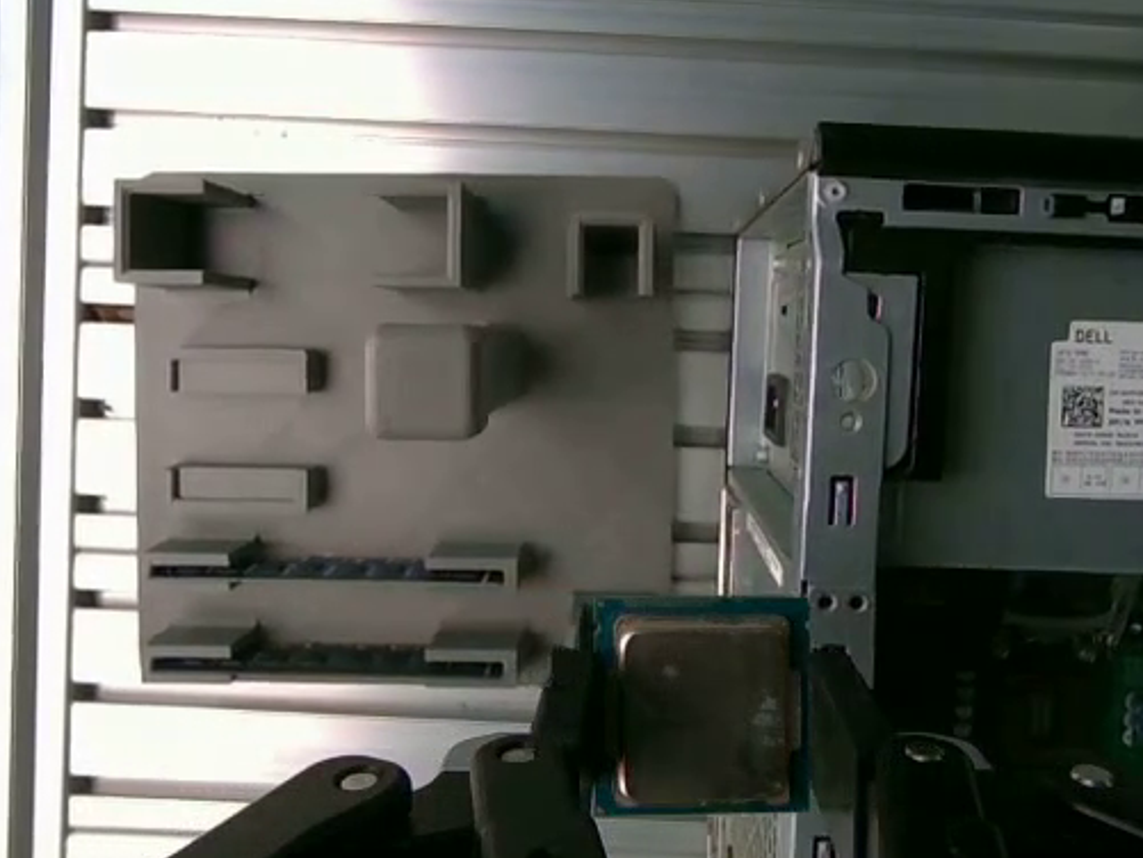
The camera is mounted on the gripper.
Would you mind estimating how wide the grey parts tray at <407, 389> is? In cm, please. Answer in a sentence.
The true width of the grey parts tray at <407, 389> is 21.6 cm.
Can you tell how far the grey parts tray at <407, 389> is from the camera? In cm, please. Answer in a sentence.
The camera is separated from the grey parts tray at <407, 389> by 22.5 cm.
